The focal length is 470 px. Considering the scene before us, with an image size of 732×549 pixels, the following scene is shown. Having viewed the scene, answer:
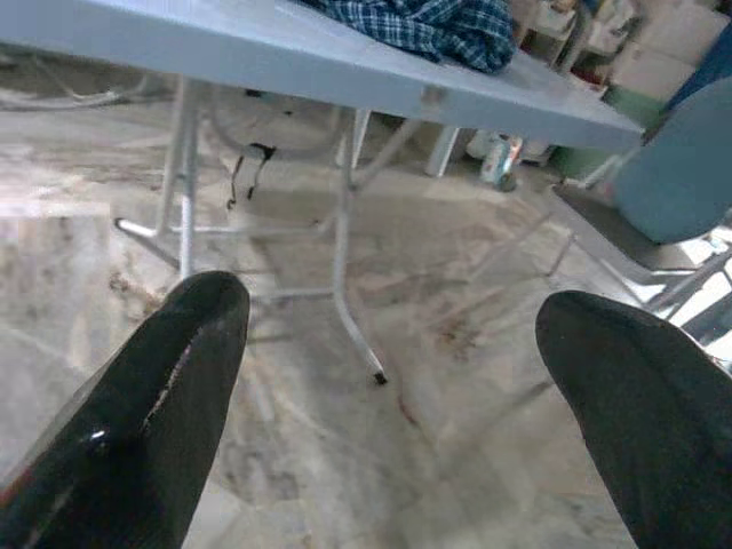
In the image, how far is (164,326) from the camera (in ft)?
0.237

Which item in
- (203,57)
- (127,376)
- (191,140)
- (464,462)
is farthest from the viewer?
(464,462)

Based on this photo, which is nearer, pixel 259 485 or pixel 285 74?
pixel 285 74

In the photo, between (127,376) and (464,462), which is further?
(464,462)

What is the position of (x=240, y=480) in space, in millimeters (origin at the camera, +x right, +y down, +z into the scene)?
(-232, 383, 848)

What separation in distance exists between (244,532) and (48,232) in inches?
33.55

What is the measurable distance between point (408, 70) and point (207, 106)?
497 millimetres

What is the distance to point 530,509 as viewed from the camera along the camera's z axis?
3.264 ft

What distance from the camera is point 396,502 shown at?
0.907 metres

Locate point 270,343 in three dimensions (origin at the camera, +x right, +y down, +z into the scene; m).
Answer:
(-0.228, 0.167, 1.091)

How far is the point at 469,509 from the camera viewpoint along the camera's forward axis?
948mm

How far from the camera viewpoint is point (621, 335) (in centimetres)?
7.6

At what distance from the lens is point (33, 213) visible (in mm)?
1158

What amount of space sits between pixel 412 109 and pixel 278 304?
2.636 ft

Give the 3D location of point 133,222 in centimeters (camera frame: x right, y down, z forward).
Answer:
(-62.9, -13.5, 124.4)

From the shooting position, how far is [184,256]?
90.1 cm

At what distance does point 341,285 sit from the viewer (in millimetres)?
1086

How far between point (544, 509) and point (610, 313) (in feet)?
3.648

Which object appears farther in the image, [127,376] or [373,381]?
[373,381]

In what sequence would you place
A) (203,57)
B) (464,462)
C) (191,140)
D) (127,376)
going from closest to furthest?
(127,376) < (203,57) < (191,140) < (464,462)

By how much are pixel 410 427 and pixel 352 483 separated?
0.197m

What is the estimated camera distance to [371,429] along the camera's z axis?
3.300ft
